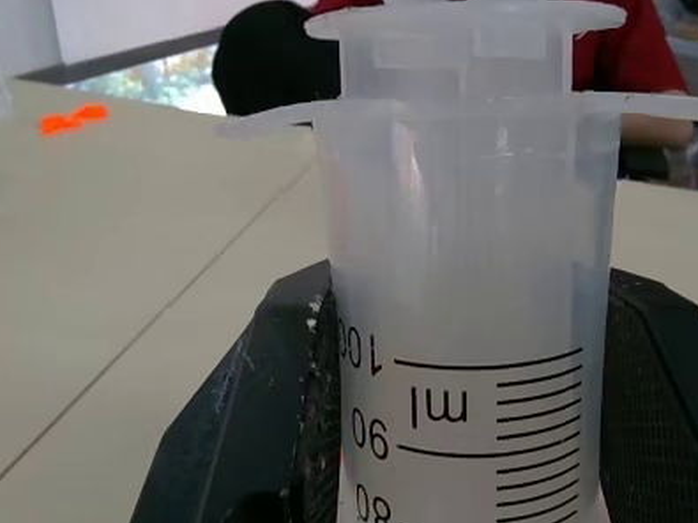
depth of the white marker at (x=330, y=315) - Not in view
depth at the syringe at (x=472, y=334) - 7.6 centimetres
estimated depth of the surface at (x=511, y=212) - 7.3 centimetres
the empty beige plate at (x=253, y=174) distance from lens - Not in the image
distant one of the surface at (x=541, y=499), the surface at (x=25, y=32) - The surface at (x=25, y=32)
